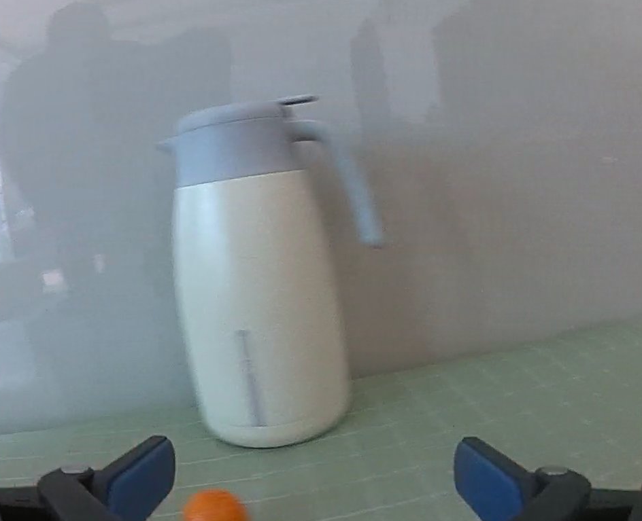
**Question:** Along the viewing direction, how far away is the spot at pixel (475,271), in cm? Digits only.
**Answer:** 50.3

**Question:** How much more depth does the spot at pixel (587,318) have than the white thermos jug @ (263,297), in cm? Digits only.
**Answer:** 17.8

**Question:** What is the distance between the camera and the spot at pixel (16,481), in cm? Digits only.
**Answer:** 32.8

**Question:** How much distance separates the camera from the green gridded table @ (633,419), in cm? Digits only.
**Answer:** 32.3

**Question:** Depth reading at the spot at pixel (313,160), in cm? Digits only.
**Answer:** 45.9

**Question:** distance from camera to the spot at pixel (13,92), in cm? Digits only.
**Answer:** 41.7

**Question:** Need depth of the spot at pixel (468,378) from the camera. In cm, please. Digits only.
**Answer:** 44.3

